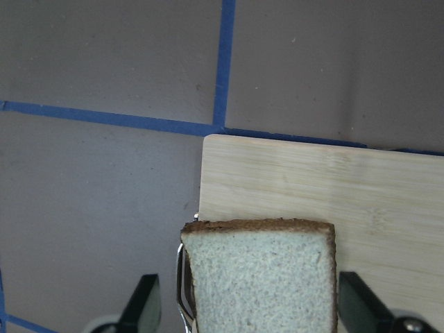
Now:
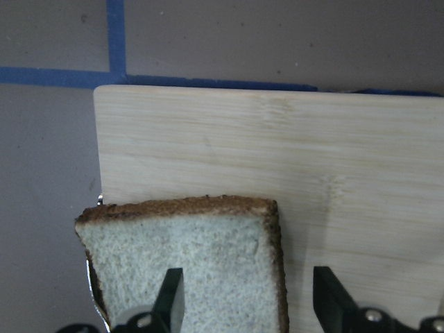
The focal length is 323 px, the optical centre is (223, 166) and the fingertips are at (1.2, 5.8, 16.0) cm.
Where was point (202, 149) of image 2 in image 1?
[280, 184]
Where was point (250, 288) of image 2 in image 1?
[311, 289]
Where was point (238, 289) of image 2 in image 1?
[302, 289]
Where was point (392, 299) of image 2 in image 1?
[418, 303]
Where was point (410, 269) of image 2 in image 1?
[433, 281]
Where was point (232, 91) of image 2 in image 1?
[306, 145]
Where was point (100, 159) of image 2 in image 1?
[201, 187]
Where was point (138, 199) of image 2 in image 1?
[227, 218]
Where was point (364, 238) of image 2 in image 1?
[399, 256]
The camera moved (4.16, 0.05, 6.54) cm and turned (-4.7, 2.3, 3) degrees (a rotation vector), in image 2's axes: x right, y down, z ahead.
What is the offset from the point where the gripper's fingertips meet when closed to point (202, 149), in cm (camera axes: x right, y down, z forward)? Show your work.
Same point in image 1: (280, 184)
Lens distortion: small
Without the rotation = (280, 184) rotated by (4.7, -2.3, -3) degrees = (267, 155)
Disparity in x = 267 − 202 = 65 px
Pixels from centre = 267 − 223 = 44 px
Depth = (focal length × move right − pixels from centre × move ahead) / disparity = (323 × 4.16 − 44 × 6.54) / 65 = (1343.68 − 287.76) / 65 = 1055.92 / 65 = 16.2 cm
Right of the camera = (x − centre x) × depth / focal length = (202 − 223) × 16.2 / 323 = -1.1 cm
Down from the camera = (y − centre y) × depth / focal length = (149 − 166) × 16.2 / 323 = -0.9 cm
Offset = (right, down, depth) − fingertips = (-1.1, -0.9, 16.2) − (1.2, 5.8, 16.0) = (-2.3, -6.7, 0.2) cm
Is that point where the fingertips would close? no
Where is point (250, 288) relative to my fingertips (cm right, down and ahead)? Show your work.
Same point in image 1: (311, 289)
Lens distortion: small
Without the rotation = (311, 289) rotated by (4.7, -2.3, -3) degrees = (300, 254)
Disparity in x = 300 − 250 = 50 px
Pixels from centre = 300 − 223 = 77 px
Depth = (focal length × move right − pixels from centre × move ahead) / disparity = (323 × 4.16 − 77 × 6.54) / 50 = (1343.68 − 503.58) / 50 = 840.1 / 50 = 16.8 cm
Right of the camera = (x − centre x) × depth / focal length = (250 − 223) × 16.8 / 323 = 1.4 cm
Down from the camera = (y − centre y) × depth / focal length = (288 − 166) × 16.8 / 323 = 6.3 cm
Offset = (right, down, depth) − fingertips = (1.4, 6.3, 16.8) − (1.2, 5.8, 16.0) = (0.2, 0.5, 0.8) cm
Is that point where the fingertips would close? maybe
